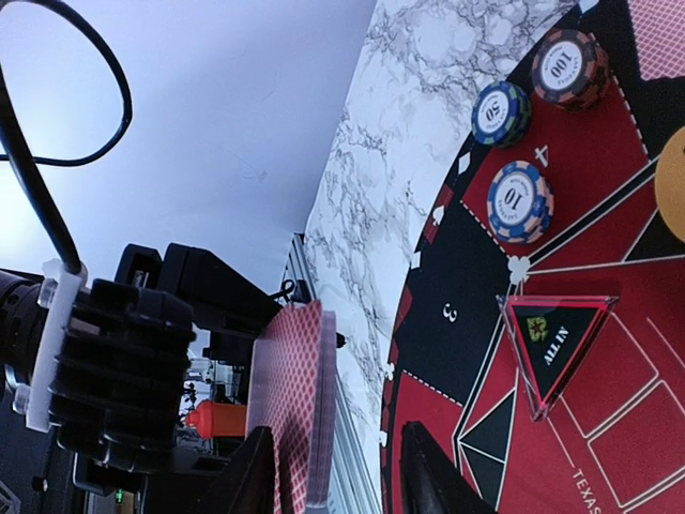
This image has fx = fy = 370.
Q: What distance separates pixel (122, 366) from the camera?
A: 53 millimeters
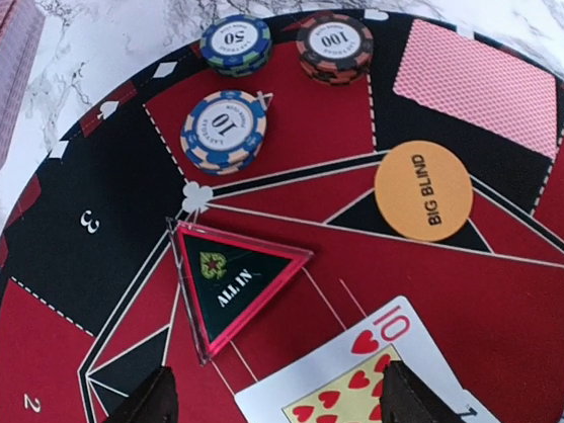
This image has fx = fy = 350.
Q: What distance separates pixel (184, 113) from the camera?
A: 182 millimeters
